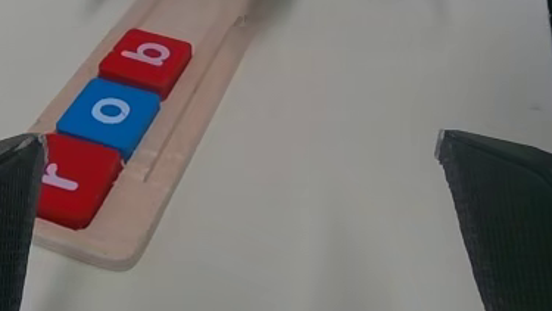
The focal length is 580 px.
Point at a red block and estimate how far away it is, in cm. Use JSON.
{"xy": [149, 61], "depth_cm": 23.8}
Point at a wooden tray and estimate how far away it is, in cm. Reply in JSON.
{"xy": [199, 9], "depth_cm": 27.8}
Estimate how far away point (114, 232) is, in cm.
18.3
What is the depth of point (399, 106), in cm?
23.4
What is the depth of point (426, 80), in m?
0.247
